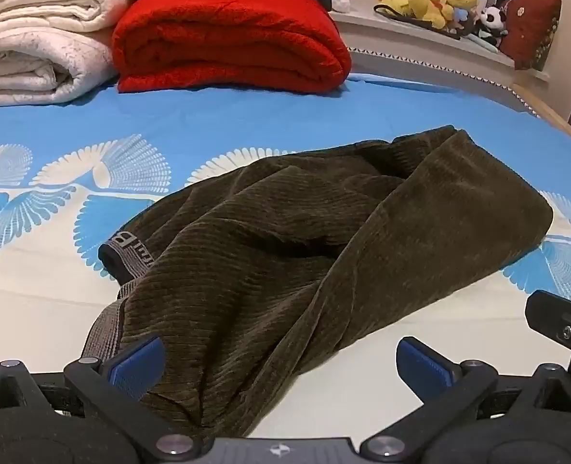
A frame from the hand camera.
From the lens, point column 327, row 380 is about 0.302 metres away.
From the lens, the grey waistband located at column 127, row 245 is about 0.355 metres away.
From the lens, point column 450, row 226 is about 0.441 metres away.
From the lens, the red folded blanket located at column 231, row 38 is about 0.669 metres away.
